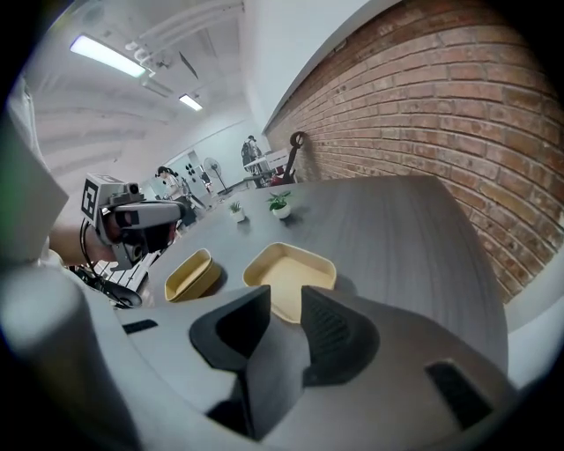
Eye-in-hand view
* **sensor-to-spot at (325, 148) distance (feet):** 3.7
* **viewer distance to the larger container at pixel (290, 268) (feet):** 0.9
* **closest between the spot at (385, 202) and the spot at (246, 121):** spot at (385, 202)
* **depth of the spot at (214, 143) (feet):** 13.1
